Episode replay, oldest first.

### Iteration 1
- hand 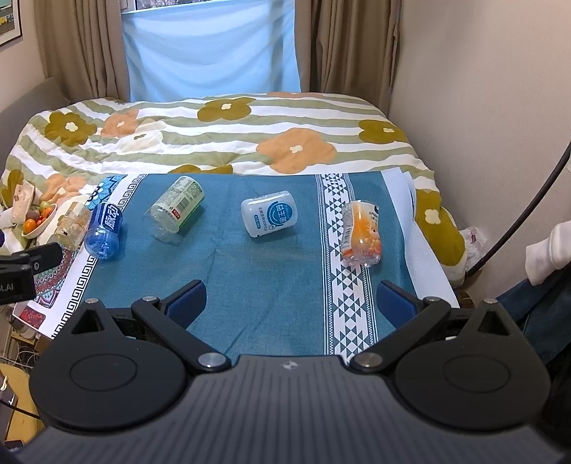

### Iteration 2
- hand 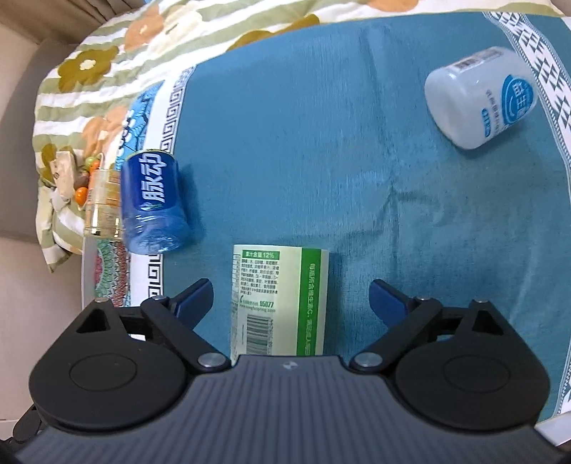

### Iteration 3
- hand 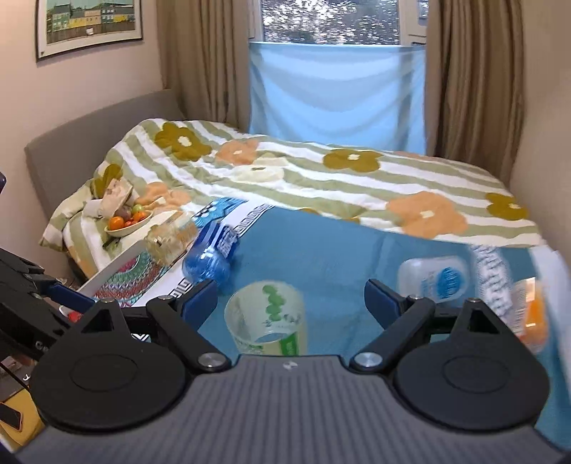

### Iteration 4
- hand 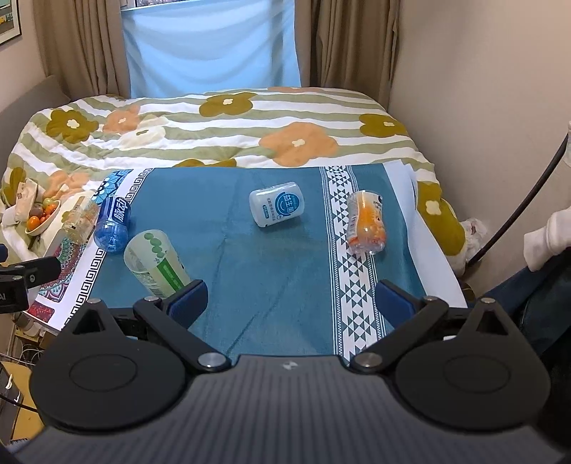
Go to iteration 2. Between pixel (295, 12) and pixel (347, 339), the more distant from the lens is pixel (295, 12).
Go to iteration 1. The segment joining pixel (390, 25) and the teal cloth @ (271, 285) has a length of 145.4 centimetres.
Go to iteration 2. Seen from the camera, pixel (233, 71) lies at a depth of 27.5 centimetres.
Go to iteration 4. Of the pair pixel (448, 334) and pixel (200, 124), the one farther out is pixel (200, 124).
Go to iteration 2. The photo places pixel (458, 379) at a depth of 4.2 centimetres.
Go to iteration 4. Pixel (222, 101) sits 117.6 centimetres from the camera.
